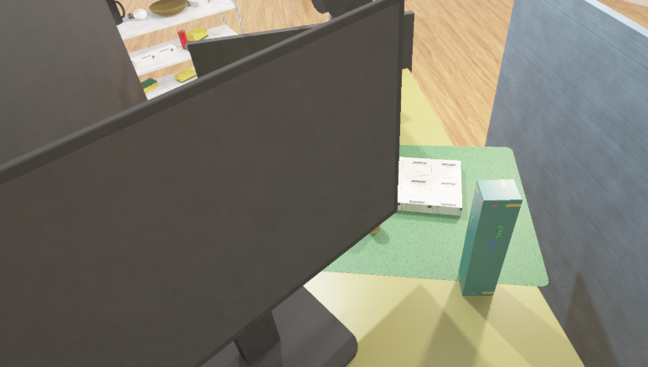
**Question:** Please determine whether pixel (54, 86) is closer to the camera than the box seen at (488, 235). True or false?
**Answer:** false

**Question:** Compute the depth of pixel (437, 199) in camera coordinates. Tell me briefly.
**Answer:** 78.2 cm or so.

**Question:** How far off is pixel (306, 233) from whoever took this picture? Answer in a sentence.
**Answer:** I'd say 52.2 cm.

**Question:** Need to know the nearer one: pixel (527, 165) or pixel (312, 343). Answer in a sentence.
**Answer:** Pixel (312, 343) is nearer the lens.

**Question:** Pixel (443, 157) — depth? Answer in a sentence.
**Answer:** Pixel (443, 157) sits about 90.3 cm away.

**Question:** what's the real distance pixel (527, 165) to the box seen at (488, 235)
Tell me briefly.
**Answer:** Looks like 73.6 cm.

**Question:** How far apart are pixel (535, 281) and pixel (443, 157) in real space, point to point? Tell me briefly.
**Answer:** Close to 32.4 cm.

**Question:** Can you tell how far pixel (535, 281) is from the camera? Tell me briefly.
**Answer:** Roughly 66.6 cm.

